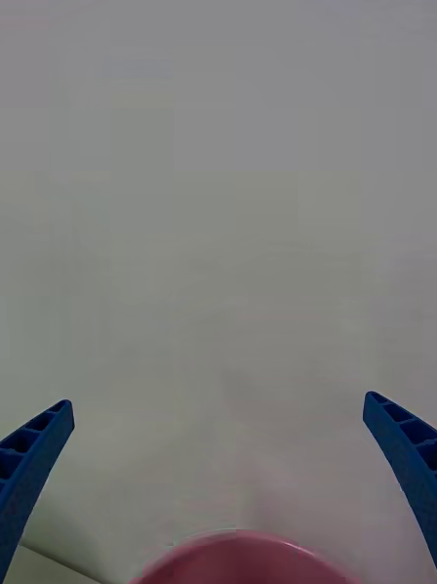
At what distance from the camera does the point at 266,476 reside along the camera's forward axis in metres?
0.282

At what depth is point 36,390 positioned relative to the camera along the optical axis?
35.0cm

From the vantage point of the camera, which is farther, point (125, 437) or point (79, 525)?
point (79, 525)

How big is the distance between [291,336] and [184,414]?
10.9 cm

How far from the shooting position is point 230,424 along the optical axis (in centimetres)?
27.8

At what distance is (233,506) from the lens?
1.003 feet

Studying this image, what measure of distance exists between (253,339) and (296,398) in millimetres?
49

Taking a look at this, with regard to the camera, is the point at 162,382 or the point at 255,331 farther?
the point at 162,382

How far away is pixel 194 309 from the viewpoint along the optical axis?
10.17 inches

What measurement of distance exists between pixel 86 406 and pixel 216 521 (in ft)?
0.487

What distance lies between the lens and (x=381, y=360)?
0.223m

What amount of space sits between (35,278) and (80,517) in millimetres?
265

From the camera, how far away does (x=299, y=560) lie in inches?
8.72

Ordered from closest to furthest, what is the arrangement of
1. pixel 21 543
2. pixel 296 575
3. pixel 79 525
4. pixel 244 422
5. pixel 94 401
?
pixel 296 575, pixel 244 422, pixel 94 401, pixel 79 525, pixel 21 543

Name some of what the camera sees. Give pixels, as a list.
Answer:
- pale wall [220, 178]

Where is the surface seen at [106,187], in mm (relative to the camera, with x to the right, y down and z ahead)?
(-75, -70, 258)

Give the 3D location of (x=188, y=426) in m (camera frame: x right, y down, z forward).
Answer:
(-0.023, 0.104, 0.294)

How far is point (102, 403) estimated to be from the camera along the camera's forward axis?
1.058 feet
